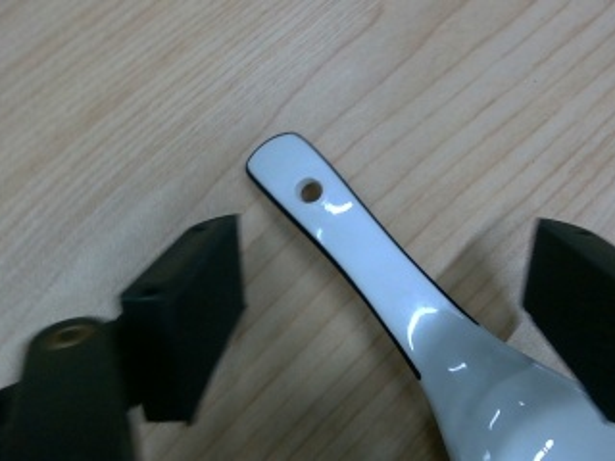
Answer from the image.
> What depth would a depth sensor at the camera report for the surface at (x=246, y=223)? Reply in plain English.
It's about 0.110 meters away.
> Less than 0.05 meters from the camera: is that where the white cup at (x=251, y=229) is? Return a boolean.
There isn't a white cup in this view.
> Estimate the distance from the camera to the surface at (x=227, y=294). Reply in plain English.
Its depth is about 0.085 meters.
